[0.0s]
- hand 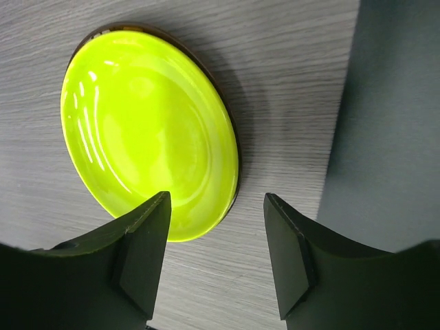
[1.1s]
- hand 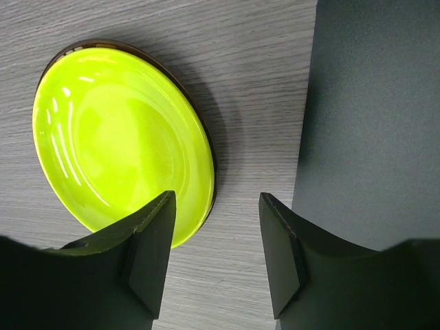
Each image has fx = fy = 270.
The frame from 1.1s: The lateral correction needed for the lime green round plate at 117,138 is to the left.
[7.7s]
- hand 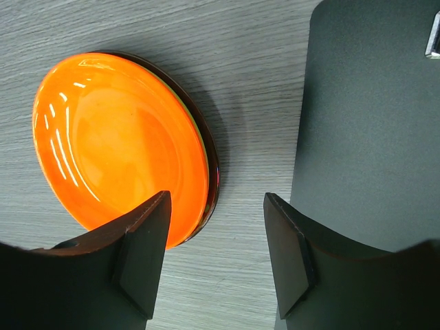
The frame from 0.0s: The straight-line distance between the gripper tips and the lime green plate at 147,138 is 8 cm.
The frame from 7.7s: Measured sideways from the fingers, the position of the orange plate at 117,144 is 8 cm left.
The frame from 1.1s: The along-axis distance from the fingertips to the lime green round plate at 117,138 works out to 6 cm.
